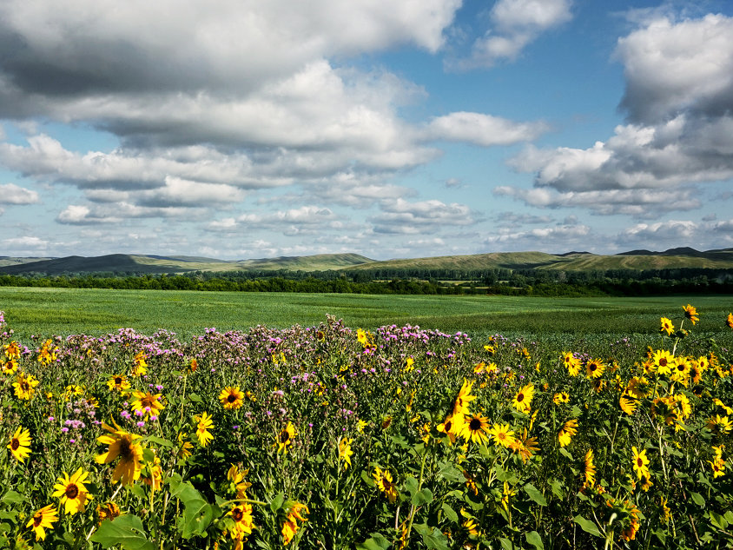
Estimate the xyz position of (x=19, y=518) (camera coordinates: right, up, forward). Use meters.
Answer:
(-1.94, -1.36, 2.67)

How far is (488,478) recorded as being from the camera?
3170 mm

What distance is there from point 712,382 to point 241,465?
6.45 metres

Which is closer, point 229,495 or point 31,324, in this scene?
point 229,495

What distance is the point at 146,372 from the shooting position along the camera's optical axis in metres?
6.00

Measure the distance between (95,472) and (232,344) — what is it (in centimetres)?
521

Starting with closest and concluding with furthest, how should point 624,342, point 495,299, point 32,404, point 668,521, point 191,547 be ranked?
point 191,547 → point 668,521 → point 32,404 → point 624,342 → point 495,299

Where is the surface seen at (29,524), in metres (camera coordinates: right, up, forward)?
(-1.48, -1.10, 2.12)

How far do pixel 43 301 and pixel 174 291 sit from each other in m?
25.9

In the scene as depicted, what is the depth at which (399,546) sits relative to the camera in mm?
2360

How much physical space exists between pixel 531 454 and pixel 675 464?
121cm

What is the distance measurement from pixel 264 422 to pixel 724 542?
3.18m

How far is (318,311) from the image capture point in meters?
42.5

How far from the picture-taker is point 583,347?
42.5 ft

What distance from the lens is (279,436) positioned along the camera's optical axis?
3.33 m

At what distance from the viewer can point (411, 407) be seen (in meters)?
5.13

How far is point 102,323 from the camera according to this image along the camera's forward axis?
26046mm

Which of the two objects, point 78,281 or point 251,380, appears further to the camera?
point 78,281

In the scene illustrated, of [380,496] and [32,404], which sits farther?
[32,404]

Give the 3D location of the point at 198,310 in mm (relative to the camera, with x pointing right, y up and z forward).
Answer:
(-13239, -2822, 38563)

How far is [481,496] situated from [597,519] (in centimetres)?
69

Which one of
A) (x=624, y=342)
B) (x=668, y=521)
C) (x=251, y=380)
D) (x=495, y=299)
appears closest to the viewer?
(x=668, y=521)

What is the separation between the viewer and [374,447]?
3.86 meters
